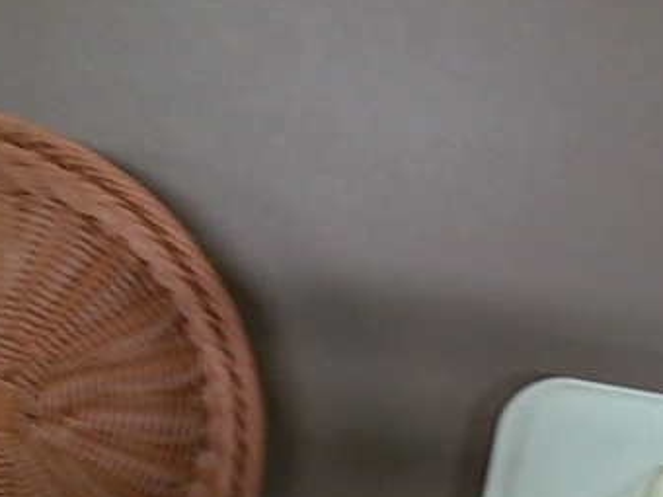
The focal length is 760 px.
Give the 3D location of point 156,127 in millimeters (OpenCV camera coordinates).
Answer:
(-88, -61, 402)

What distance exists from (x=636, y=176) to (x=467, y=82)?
0.327 ft

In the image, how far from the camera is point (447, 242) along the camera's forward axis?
0.395 meters

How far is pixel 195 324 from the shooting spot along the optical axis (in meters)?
0.351

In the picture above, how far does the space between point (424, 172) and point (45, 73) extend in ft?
0.651

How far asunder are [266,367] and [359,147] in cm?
12.6

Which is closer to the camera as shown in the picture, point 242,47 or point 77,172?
point 77,172

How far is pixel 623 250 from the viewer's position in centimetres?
38.8

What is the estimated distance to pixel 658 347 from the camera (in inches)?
15.35

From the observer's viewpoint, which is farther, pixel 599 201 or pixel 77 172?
pixel 599 201

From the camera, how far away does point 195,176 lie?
401mm

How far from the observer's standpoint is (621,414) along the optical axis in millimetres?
392

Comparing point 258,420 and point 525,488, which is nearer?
point 258,420

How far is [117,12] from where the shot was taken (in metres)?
0.400

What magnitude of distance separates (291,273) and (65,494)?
171mm

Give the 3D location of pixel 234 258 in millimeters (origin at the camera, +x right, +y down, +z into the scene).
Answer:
(-50, 6, 403)

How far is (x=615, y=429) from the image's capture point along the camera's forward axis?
39.3 cm

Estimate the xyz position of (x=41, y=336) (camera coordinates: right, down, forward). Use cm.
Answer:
(-14.9, 4.6, 39.9)

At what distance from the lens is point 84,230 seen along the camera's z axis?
1.293 feet

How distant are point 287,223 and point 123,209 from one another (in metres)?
0.088

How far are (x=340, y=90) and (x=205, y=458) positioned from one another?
7.93 inches
